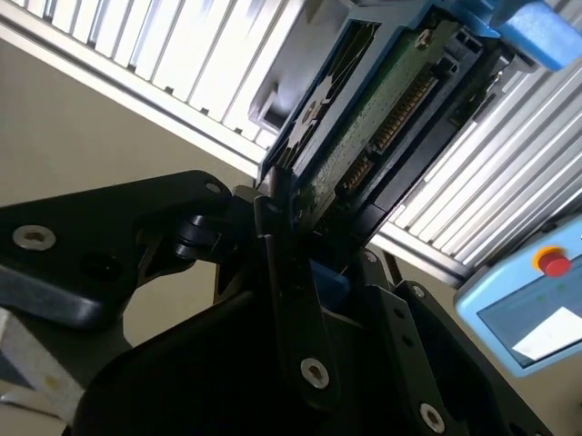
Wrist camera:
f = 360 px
* **the pendant at (x=526, y=308) range from camera:** 472 mm
* **the surface at (x=56, y=113) rearward offset from the surface at (x=348, y=65):** 985 mm
* **depth to the surface at (x=93, y=238):** 74 mm
* **farther of the surface at (x=406, y=52) and the surface at (x=119, y=238):** the surface at (x=406, y=52)
* **farther of the surface at (x=78, y=113) and the surface at (x=390, y=82):** the surface at (x=78, y=113)
* **3D distance between the pendant at (x=526, y=308) and the surface at (x=93, y=238):** 546 mm
* **the surface at (x=406, y=52) to the surface at (x=390, y=82) straight line:** 10 mm
